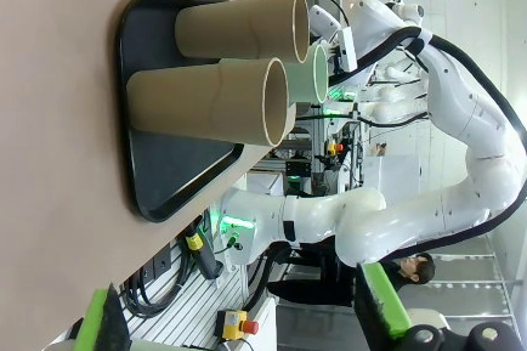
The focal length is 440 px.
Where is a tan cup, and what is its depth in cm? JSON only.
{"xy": [261, 27], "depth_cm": 48.4}
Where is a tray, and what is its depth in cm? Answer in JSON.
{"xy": [169, 166], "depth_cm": 54.3}
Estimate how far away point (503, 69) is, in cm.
442.8
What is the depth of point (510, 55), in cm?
436.6
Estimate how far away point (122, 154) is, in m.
0.446
